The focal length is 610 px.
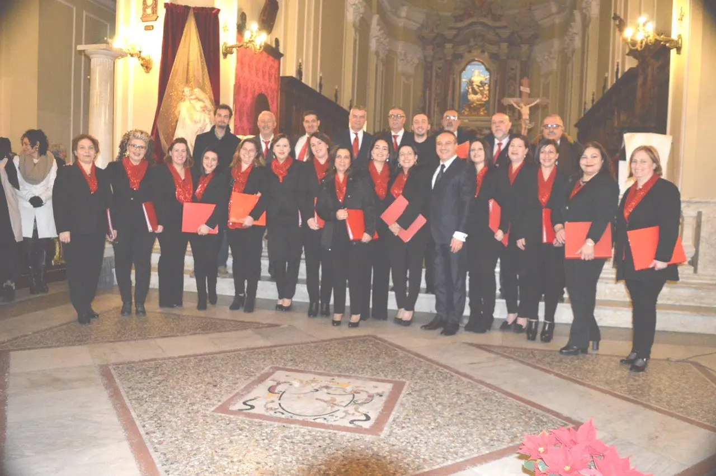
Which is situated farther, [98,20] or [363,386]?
[98,20]

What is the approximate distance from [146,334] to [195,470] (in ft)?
7.81

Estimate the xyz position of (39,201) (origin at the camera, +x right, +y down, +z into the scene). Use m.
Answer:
(-3.12, -0.36, 5.96)

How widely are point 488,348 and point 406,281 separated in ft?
4.58

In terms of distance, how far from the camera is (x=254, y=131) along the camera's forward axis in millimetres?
9336

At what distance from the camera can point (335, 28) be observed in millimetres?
12945

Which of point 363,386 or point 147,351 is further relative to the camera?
point 147,351

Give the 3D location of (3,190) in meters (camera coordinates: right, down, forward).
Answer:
(-3.33, -0.45, 5.70)

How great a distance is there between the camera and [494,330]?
5.11 meters

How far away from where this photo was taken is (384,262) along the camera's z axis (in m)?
5.30

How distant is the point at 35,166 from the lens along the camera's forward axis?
234 inches

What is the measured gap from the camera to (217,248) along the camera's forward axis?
5555 millimetres

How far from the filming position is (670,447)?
8.98ft

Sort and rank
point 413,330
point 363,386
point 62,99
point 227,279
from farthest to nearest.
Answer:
point 62,99
point 227,279
point 413,330
point 363,386

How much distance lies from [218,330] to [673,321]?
3.96 metres

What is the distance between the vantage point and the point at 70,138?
1159 centimetres

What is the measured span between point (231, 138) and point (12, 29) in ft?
20.5

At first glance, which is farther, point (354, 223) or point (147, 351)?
point (354, 223)

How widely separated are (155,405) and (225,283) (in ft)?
10.8

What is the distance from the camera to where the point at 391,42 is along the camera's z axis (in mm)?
17922

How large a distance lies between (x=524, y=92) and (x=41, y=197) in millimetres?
7565

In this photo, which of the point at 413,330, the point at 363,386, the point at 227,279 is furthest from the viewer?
the point at 227,279

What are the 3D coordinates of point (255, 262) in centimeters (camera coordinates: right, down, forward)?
(-92, 22, 549)
